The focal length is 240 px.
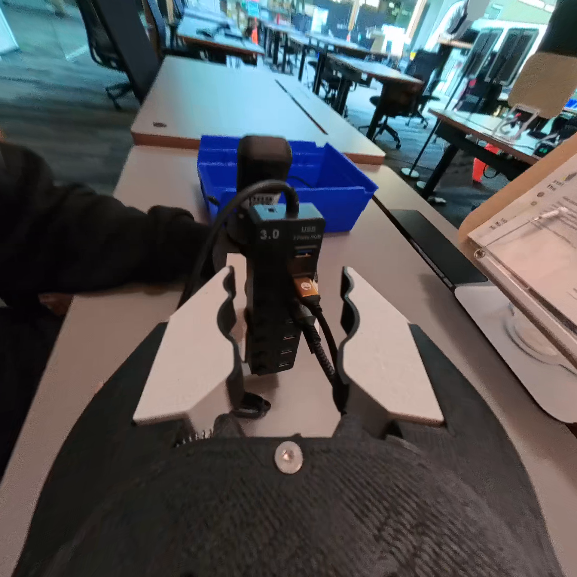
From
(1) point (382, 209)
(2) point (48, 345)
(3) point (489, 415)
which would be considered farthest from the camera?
(1) point (382, 209)

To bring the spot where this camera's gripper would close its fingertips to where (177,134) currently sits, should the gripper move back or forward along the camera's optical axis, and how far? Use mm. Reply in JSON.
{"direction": "forward", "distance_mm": 485}

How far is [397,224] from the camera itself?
0.581 m

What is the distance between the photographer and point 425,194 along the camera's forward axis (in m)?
2.372

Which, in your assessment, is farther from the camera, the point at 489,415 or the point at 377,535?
the point at 489,415

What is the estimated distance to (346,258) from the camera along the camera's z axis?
0.453m

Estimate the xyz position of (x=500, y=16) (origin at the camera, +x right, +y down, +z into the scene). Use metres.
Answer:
(3.807, -4.874, 4.340)

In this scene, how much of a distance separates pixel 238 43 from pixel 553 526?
3.396 metres

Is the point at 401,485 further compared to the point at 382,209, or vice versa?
the point at 382,209

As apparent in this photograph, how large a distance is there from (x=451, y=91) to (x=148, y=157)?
566.2cm

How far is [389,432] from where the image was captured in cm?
6.4

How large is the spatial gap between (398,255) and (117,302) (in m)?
0.480

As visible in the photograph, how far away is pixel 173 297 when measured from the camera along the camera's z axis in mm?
330

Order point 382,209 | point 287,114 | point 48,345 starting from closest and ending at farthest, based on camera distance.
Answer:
point 48,345, point 382,209, point 287,114

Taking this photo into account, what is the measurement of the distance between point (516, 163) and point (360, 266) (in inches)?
67.11

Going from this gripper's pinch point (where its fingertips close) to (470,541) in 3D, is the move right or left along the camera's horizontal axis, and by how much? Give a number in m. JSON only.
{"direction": "right", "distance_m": 0.030}

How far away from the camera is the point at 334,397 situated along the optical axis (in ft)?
0.910

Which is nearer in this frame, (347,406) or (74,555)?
(74,555)

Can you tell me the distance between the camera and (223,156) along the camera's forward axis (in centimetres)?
49.6

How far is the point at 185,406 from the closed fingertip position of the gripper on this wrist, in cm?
10.4

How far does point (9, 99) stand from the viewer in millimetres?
2408

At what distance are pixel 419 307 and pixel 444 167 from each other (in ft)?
7.903

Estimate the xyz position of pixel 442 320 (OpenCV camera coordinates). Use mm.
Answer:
(248, 52, 388)

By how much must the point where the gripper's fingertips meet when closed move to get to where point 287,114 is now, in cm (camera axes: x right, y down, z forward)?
(-0.3, -67.5, 80.4)

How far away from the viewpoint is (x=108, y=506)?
1.69 inches

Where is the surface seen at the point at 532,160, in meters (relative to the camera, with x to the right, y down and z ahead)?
(1.288, -0.675, 1.275)

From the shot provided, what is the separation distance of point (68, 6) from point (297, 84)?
5.505m
